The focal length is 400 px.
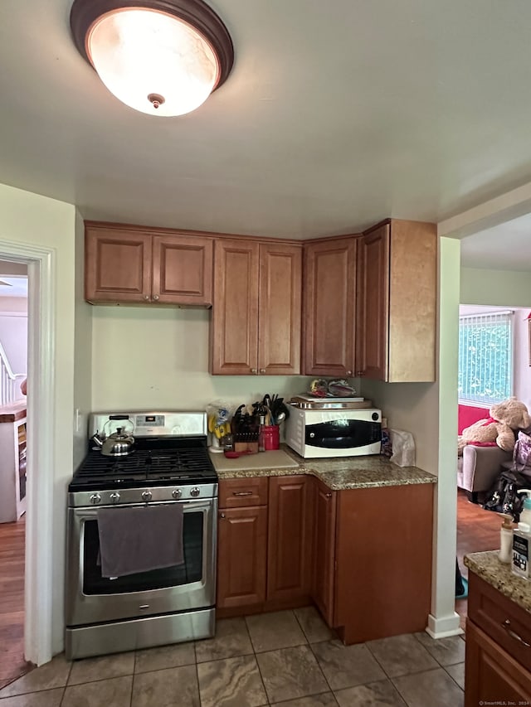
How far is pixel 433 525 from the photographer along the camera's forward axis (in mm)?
2299

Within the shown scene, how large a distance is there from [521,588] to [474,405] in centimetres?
498

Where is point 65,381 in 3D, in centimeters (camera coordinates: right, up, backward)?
(-105, -15, -210)

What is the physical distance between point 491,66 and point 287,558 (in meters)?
2.42

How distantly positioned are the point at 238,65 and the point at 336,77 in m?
0.27

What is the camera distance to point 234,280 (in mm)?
2613

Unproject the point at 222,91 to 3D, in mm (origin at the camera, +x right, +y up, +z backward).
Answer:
(-122, 751, -1143)

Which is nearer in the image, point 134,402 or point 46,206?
point 46,206

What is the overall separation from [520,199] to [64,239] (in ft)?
7.24

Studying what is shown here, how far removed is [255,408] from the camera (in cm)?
291

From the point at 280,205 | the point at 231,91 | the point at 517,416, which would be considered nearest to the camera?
the point at 231,91

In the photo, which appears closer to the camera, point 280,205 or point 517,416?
point 280,205

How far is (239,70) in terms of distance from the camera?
41.8 inches

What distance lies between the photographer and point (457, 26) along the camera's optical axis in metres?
0.91

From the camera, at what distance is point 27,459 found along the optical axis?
2.10 metres

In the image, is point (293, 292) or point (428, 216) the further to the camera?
point (293, 292)

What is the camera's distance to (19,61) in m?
1.05

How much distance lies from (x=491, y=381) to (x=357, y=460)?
3933 mm

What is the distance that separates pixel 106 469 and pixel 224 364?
931 mm

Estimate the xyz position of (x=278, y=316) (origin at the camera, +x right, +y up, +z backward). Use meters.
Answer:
(0.09, 0.25, -2.70)

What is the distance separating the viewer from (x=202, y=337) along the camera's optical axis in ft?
9.49

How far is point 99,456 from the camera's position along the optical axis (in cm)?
247

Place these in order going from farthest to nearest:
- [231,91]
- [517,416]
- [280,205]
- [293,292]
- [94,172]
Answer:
[517,416], [293,292], [280,205], [94,172], [231,91]
